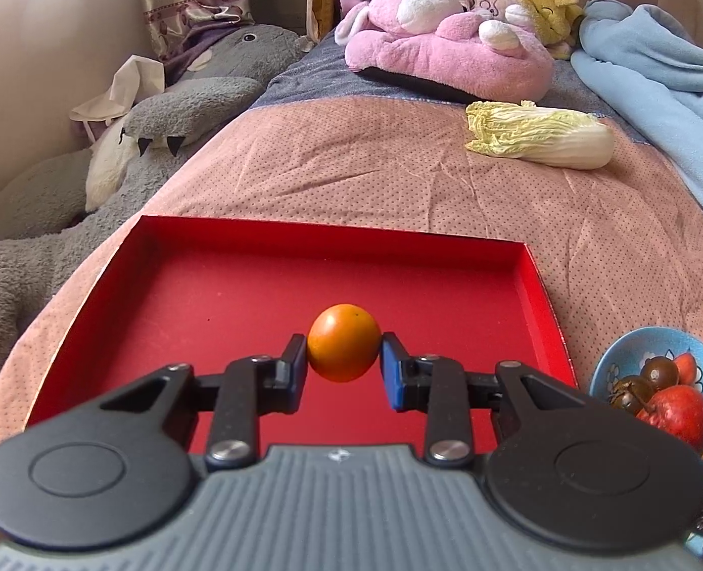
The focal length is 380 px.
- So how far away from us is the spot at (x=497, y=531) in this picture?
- The camera is 4.5 cm from the spot at (x=497, y=531).
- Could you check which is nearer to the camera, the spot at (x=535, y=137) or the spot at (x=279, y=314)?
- I'd say the spot at (x=279, y=314).
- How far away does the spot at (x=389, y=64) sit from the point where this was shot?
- 52.0 cm.
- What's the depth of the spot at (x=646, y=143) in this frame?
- It's 51.0 cm away.
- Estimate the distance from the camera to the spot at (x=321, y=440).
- Maybe 21.1 cm.
